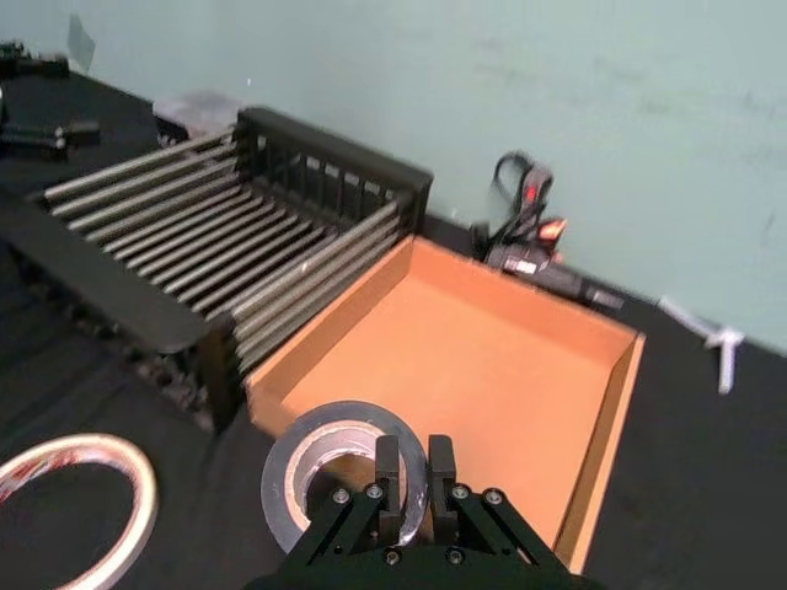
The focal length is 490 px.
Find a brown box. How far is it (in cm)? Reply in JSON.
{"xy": [498, 365], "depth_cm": 37.0}
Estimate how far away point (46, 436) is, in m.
0.287
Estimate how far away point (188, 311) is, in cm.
25.5
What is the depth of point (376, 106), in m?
0.504
